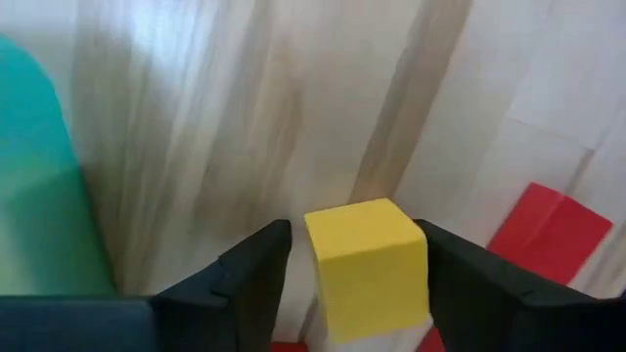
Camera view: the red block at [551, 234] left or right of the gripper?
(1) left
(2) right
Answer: (2)
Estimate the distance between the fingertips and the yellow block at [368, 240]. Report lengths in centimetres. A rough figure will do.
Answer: 3 centimetres
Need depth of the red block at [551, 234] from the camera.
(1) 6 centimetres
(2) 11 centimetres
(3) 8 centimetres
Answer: (2)
